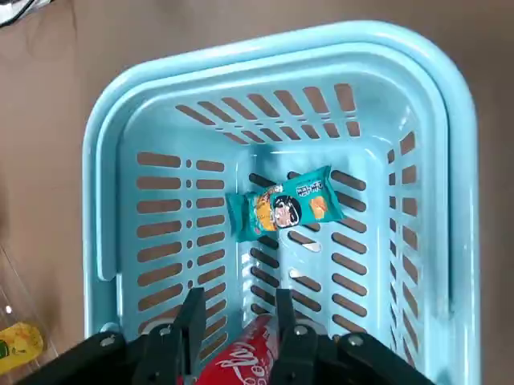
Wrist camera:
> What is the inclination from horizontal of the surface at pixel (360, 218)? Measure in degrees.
1
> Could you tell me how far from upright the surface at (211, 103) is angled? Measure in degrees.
3
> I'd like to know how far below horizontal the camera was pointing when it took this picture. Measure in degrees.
69
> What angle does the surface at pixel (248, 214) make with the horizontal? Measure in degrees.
37
